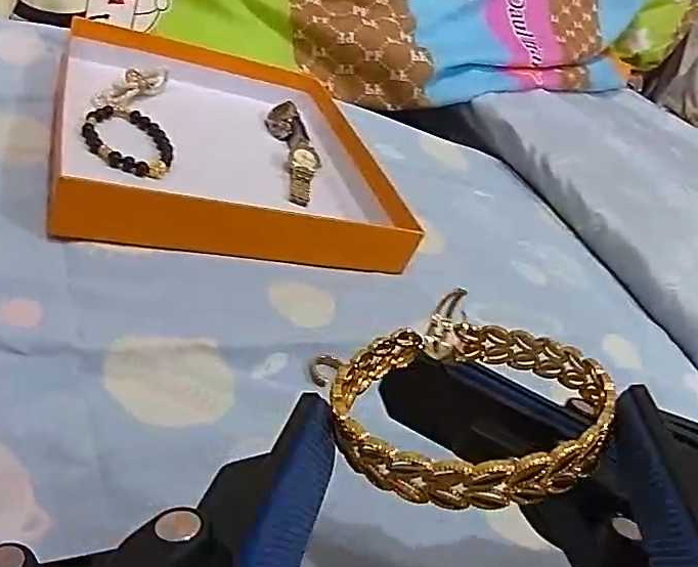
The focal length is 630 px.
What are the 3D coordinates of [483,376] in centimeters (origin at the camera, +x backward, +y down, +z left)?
(-14.7, 2.2, -3.2)

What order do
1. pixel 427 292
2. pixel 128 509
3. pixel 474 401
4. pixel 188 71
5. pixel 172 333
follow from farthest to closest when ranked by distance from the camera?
pixel 188 71, pixel 427 292, pixel 172 333, pixel 128 509, pixel 474 401

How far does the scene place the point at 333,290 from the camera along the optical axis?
0.334m

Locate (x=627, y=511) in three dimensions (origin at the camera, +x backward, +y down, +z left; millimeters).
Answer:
(-106, 45, -51)

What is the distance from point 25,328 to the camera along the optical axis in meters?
0.230

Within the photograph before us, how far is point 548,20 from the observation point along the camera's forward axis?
78.7cm

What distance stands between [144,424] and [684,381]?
37.2cm

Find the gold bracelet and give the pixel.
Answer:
(470, 428)

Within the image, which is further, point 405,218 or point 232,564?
point 405,218

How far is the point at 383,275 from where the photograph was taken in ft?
1.202

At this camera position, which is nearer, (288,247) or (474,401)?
(474,401)

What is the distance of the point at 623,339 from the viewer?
425 mm

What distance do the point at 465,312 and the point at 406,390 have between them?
0.729 feet

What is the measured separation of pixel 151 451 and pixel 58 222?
4.59 inches

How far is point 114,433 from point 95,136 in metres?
0.190

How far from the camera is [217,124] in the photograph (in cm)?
42.4

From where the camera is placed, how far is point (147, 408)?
230mm

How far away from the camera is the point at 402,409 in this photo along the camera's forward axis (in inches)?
6.17
